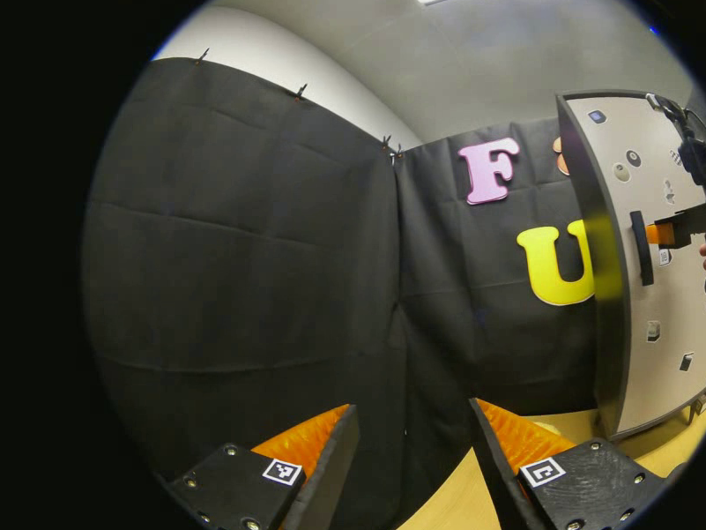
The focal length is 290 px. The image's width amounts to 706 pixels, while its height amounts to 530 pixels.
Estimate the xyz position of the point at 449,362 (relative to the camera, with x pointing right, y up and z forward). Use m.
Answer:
(0.392, -0.471, 1.071)

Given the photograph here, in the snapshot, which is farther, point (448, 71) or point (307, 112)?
point (448, 71)

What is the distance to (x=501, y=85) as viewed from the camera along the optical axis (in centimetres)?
186.7

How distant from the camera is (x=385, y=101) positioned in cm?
252.7

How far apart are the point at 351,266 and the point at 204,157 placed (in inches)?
31.34

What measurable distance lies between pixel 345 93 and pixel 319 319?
197.2 cm

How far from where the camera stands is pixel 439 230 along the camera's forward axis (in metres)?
1.210

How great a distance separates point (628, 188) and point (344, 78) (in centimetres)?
234.5

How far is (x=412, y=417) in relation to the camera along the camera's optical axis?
1139 mm

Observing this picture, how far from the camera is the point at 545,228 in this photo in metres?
0.863

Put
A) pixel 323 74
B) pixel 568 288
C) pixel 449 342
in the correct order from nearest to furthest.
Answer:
pixel 568 288 → pixel 449 342 → pixel 323 74

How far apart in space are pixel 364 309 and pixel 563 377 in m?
0.885

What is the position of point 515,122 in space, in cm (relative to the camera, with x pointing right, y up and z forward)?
(73.6, 80.3, 101.8)

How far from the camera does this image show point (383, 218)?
1419mm

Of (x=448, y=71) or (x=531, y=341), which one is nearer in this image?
(x=531, y=341)

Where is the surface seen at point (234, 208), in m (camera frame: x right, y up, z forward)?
(-0.428, 0.222, 0.919)

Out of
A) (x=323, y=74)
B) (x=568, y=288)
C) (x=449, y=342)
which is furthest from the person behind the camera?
(x=323, y=74)

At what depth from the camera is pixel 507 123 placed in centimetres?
104.5

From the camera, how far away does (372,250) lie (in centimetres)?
130.4

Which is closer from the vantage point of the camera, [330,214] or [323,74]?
[330,214]

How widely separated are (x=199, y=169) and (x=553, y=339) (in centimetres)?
145.4

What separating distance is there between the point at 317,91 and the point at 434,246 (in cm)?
147.1

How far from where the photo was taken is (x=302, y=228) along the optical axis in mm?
1087
